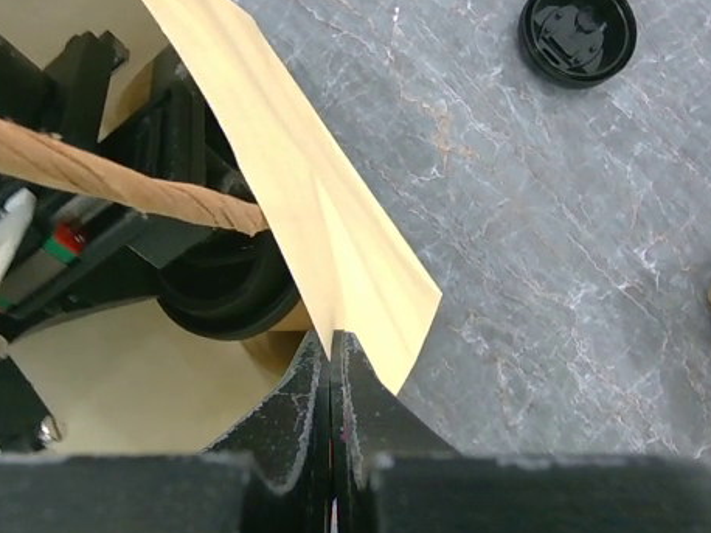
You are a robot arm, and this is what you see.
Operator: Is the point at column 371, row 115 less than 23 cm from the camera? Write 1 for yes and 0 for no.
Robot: 0
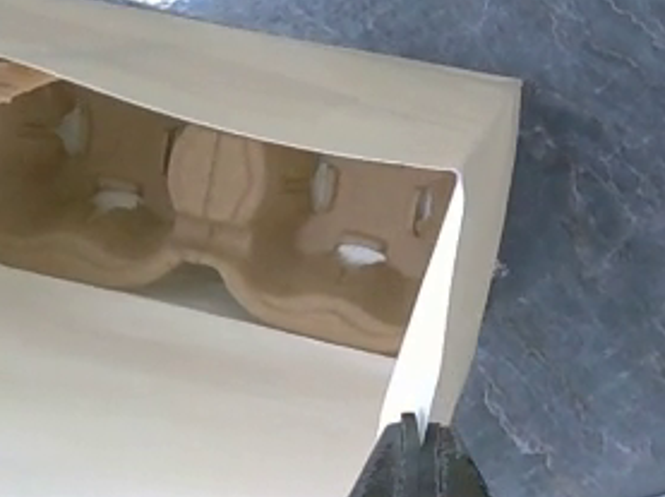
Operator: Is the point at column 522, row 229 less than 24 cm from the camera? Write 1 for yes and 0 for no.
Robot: 0
